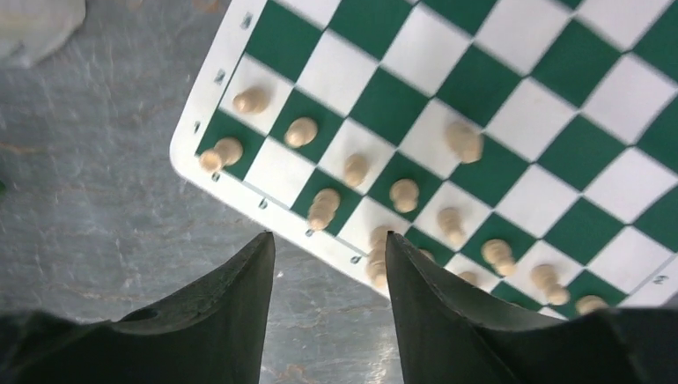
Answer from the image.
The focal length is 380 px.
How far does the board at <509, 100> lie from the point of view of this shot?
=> 22.0 cm
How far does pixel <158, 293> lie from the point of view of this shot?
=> 29.8 cm
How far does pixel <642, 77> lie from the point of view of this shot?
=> 20.9 cm
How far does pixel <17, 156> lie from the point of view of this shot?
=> 27.2 cm
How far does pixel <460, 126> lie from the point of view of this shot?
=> 22.7 cm
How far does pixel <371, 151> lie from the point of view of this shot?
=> 24.0 cm
